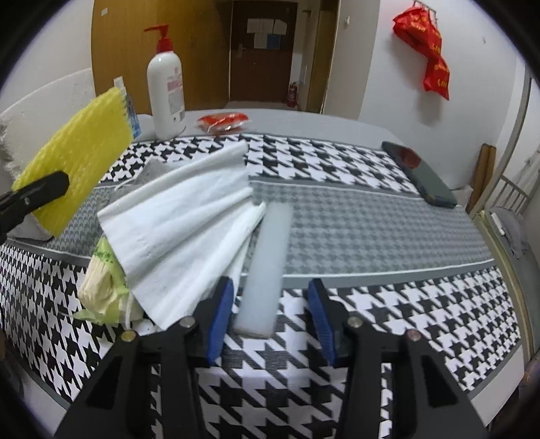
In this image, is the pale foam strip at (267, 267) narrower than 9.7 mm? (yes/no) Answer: no
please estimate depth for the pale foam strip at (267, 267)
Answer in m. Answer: The depth is 0.129 m.
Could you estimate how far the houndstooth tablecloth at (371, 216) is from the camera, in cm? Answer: Its depth is about 18.5 cm.
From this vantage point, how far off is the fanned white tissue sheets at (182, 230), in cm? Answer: Around 10.3 cm.
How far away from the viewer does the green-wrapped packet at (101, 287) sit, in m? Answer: I'd say 0.080 m.
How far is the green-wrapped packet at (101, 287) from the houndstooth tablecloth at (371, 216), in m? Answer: They're about 0.220 m apart.
